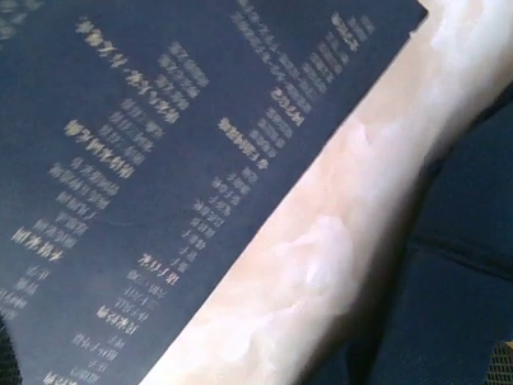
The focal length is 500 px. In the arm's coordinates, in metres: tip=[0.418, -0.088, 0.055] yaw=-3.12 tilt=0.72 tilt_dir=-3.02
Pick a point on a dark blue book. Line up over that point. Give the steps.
Dark blue book: at (40, 126)
Spot straight below the gripper: (167, 294)
Error right in the image: about -0.022 m
Error up in the image: about 0.043 m
Image right, in the arm's axes = (cos(yaw), sin(yaw)) = (cos(-3.12), sin(-3.12)) = (-1.000, -0.022)
Image up, in the arm's axes = (-sin(yaw), cos(yaw)) = (0.022, -1.000)
Move = error right * image right + error up * image up = -0.022 * (-1.000, -0.022) + 0.043 * (0.022, -1.000) = (0.023, -0.043) m
Goal = tip + move = (0.418, -0.088) + (0.023, -0.043) = (0.441, -0.131) m
Distance to move = sqrt(0.023^2 + (-0.043)^2) = 0.049 m
Already lined up (within 0.02 m)? 0.049 >= 0.02, so no
